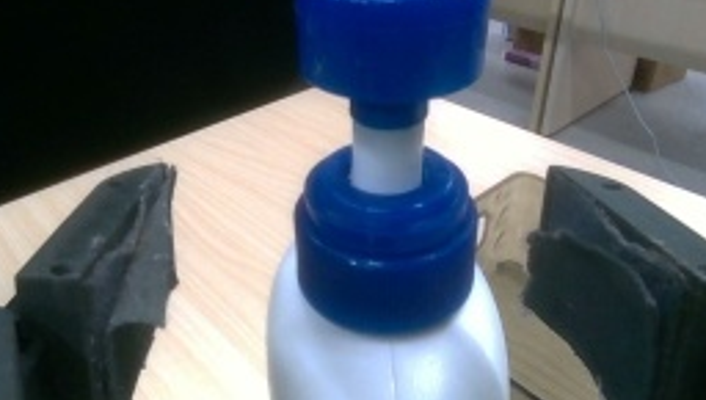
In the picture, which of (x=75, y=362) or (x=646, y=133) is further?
(x=646, y=133)

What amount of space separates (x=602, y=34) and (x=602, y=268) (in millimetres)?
1776

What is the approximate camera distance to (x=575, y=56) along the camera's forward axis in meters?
1.780

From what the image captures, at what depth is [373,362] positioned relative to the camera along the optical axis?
0.365ft

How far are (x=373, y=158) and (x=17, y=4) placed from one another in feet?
4.138

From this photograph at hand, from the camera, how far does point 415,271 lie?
10.8cm

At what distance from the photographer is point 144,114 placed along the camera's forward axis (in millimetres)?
1419

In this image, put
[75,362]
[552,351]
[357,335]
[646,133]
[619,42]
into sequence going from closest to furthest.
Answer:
[75,362] < [357,335] < [552,351] < [619,42] < [646,133]

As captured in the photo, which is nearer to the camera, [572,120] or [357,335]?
[357,335]

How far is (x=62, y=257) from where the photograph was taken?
2.85 inches

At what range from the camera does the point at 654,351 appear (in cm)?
8.0

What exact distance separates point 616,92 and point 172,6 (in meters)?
1.501

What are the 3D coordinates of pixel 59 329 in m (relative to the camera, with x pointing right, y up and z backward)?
(-0.036, -0.016, -0.071)

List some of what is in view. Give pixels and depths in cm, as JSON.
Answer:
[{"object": "bottle", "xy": [390, 382], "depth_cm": 10.9}, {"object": "blue collar", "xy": [387, 246], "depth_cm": 10.6}]

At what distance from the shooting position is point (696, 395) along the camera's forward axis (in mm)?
79

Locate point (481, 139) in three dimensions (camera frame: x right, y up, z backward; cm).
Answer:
(12.6, 6.1, -60.7)

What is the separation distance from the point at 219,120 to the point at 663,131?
139.9 cm

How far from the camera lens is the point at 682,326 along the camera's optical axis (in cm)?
7.6
